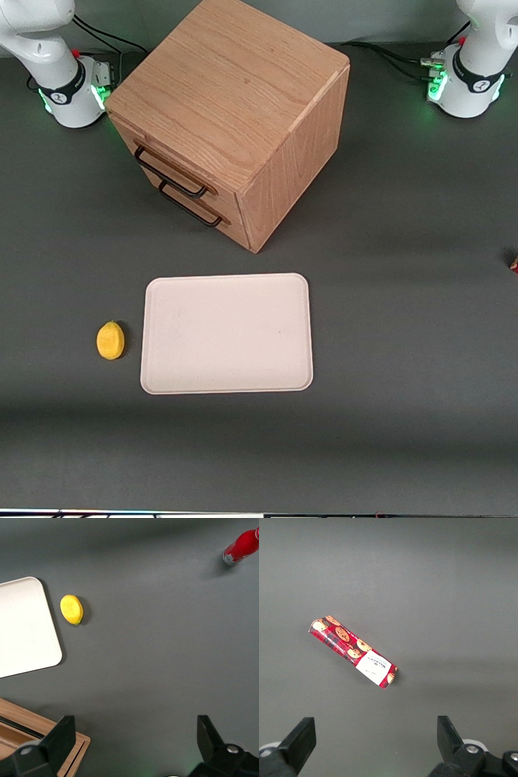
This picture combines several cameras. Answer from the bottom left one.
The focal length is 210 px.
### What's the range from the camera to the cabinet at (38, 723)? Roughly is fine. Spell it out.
sixty-six centimetres

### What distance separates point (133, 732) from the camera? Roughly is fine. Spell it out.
sixty-eight centimetres

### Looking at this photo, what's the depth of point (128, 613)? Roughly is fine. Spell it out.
sixty-two centimetres

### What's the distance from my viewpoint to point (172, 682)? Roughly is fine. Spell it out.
sixty-four centimetres

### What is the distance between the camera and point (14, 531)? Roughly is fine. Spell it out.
sixty-one centimetres

